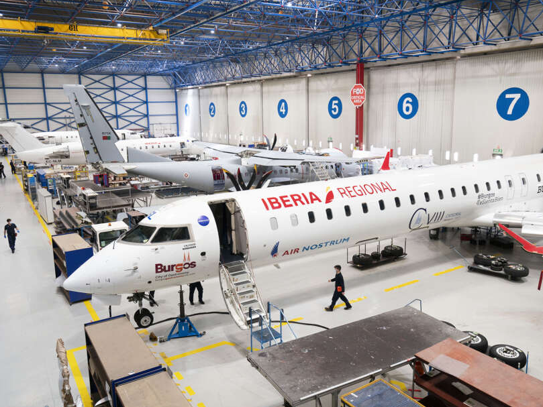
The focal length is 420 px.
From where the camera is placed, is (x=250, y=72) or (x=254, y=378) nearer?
(x=254, y=378)

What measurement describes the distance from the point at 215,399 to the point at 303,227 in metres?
6.46

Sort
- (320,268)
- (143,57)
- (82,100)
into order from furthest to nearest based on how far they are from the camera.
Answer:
(143,57) > (82,100) > (320,268)

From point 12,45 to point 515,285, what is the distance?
5817 centimetres

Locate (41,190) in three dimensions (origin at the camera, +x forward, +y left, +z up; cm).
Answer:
(3330, 1822, 107)

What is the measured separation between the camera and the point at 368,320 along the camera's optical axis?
1160 cm

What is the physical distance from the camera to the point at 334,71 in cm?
4897

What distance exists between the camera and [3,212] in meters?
33.5

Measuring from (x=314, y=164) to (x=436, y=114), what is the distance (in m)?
13.7

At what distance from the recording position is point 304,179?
115 ft

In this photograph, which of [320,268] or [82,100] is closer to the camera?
[320,268]

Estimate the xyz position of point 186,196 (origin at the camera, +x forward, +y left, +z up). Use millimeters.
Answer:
(37274, 7528, 663)

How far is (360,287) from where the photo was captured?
59.1ft

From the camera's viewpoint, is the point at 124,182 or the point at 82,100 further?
the point at 124,182

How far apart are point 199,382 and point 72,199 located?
26.0m

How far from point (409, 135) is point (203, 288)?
101ft

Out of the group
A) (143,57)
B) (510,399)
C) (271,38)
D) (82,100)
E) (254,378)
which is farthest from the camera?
(143,57)

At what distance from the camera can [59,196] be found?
36926mm

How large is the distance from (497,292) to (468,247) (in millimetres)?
6099

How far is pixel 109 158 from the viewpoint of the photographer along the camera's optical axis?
29.0m

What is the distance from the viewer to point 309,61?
52.0 metres

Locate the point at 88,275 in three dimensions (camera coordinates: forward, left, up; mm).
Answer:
(12657, 5484, -2165)

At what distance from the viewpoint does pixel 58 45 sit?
177 ft
